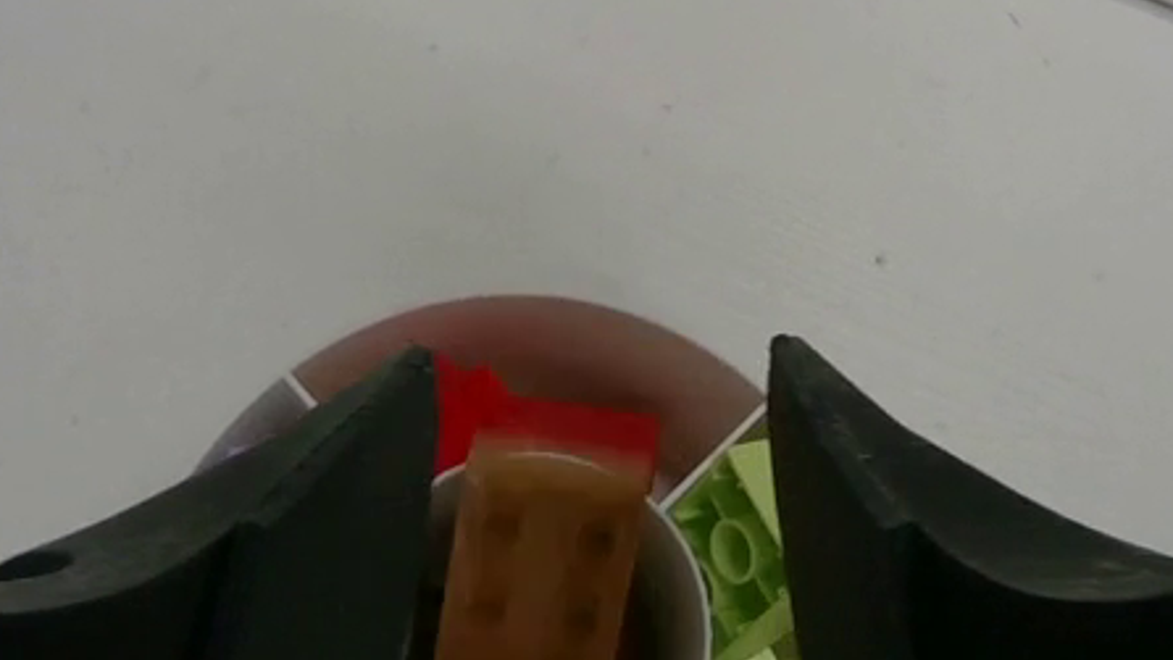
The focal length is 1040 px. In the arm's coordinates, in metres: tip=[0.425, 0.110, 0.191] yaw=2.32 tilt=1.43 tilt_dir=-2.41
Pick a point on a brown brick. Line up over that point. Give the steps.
Brown brick: at (529, 632)
Spot straight below the gripper: (572, 464)
Gap right in the image ≈ -0.006 m
Gap up in the image ≈ -0.027 m
Image right, in the arm's axes = (cos(yaw), sin(yaw)) = (cos(2.32), sin(2.32)) = (-0.681, 0.732)
Image up, in the arm's axes = (-sin(yaw), cos(yaw)) = (-0.732, -0.681)
Move = gap right × image right + gap up × image up = -0.006 × (-0.681, 0.732) + (-0.027) × (-0.732, -0.681) = (0.024, 0.014) m
Goal = tip + move = (0.425, 0.110) + (0.024, 0.014) = (0.449, 0.124) m
Length of the move = √(0.024² + 0.014²) = 0.028 m
Lined up to begin with (within 0.02 m)? 0.028 ≥ 0.02, so no
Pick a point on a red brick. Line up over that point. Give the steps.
Red brick: at (519, 411)
Spot straight below the gripper: (572, 464)
Gap right in the image ≈ -0.008 m
Gap up in the image ≈ 0.024 m
Image right, in the arm's axes = (cos(yaw), sin(yaw)) = (cos(2.32), sin(2.32)) = (-0.681, 0.732)
Image up, in the arm's axes = (-sin(yaw), cos(yaw)) = (-0.732, -0.681)
Move = gap right × image right + gap up × image up = -0.008 × (-0.681, 0.732) + 0.024 × (-0.732, -0.681) = (-0.012, -0.022) m
Goal = tip + move = (0.425, 0.110) + (-0.012, -0.022) = (0.413, 0.088) m
Length of the move = √((-0.012)² + (-0.022)²) = 0.025 m
Lined up to begin with (within 0.02 m)? 0.025 ≥ 0.02, so no
